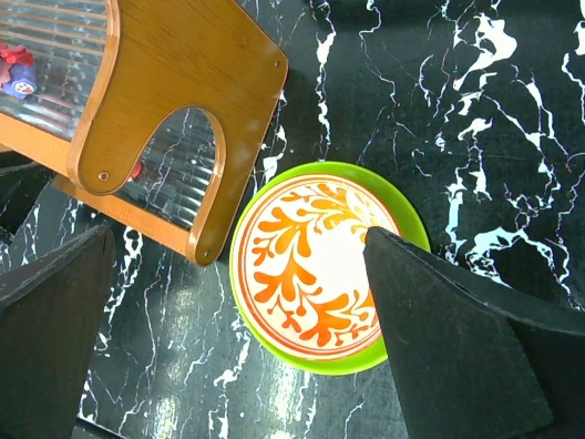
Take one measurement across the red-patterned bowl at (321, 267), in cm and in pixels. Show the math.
Actual size ≈ 14.6 cm
Opposite edges: (284, 360), (360, 167)
Apparent size = √((360 − 284)² + (360 − 167)²) = 207 px
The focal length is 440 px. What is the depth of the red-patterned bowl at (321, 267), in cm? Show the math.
Distance = focal length × actual size ÷ apparent size = 440 × 14.6 ÷ 207 = 31.0 cm
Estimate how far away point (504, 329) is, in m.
0.068
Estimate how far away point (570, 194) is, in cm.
26.4
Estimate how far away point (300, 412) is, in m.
0.318
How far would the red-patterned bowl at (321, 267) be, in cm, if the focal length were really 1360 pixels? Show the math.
Distance = focal length × actual size ÷ apparent size = 1360 × 14.6 ÷ 207 = 95.9 cm
